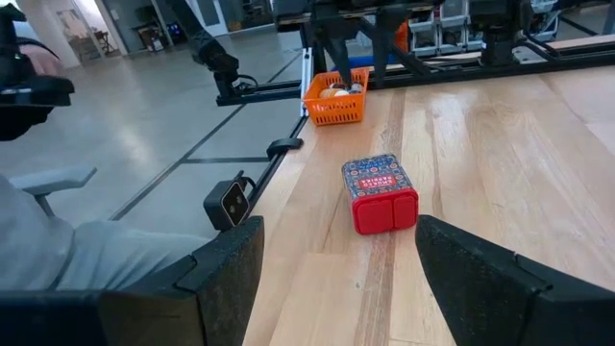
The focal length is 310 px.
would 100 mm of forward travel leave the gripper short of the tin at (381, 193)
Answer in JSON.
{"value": true}
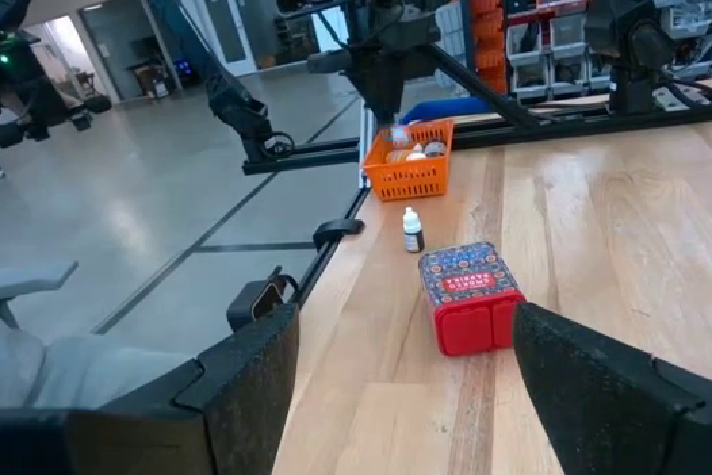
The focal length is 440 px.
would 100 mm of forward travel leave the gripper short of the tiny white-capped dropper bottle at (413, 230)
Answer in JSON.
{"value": true}
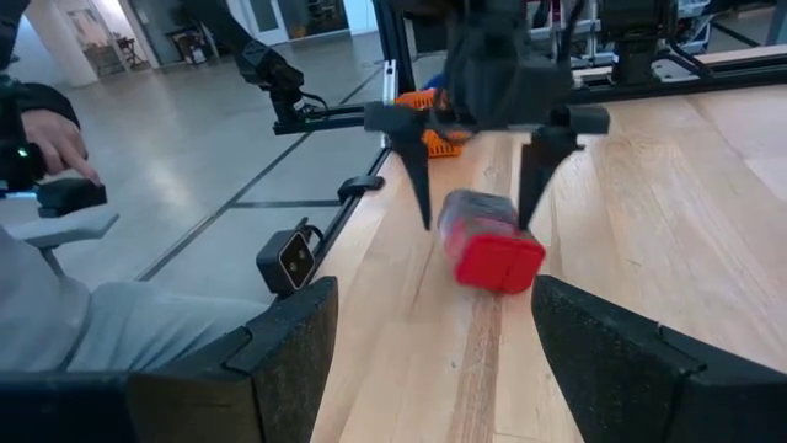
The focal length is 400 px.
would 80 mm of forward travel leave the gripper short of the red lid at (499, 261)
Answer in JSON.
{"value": true}
